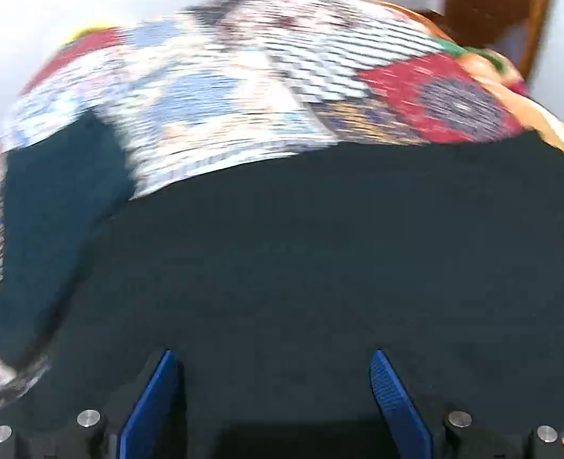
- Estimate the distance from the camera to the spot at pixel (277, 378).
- ~116 millimetres
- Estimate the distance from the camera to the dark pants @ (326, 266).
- ~150 millimetres
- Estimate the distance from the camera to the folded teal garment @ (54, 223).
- ~287 millimetres
